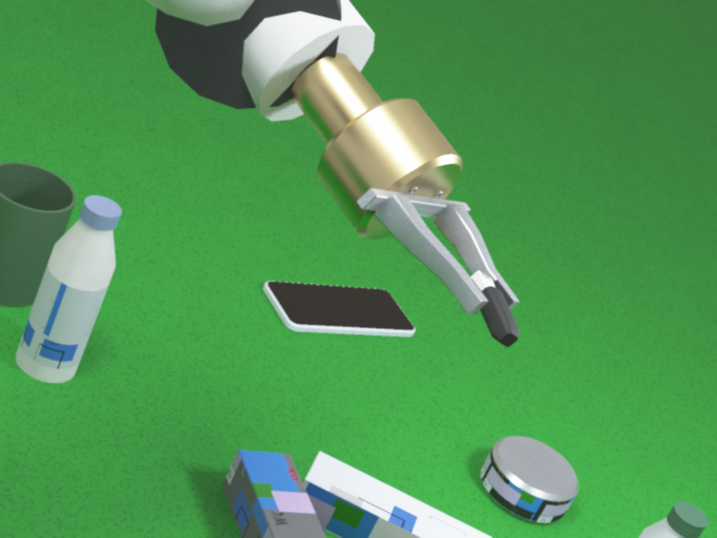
Relative to the camera, is the mug at (x=30, y=228) nearer than the plug at (x=496, y=312)? Answer yes or no.

No

From where the camera stands, is the surface at (x=499, y=269) or the can at (x=529, y=480) closer? Tell me briefly.

Should be the can at (x=529, y=480).

Which object has the greater depth, the phone at (x=338, y=309) or the surface at (x=259, y=481)? Answer in a sentence.

The farther one is the phone at (x=338, y=309).

Distance, the mug at (x=30, y=228) to the plug at (x=496, y=312)? Answer in a sentence.

That's roughly 1.9 feet.

